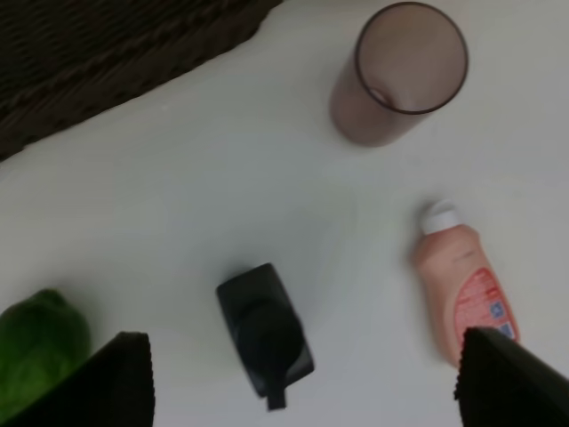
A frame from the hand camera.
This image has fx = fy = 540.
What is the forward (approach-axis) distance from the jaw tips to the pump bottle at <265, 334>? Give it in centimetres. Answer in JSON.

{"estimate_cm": 9.2}

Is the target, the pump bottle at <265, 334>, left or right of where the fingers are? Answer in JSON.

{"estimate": "left"}

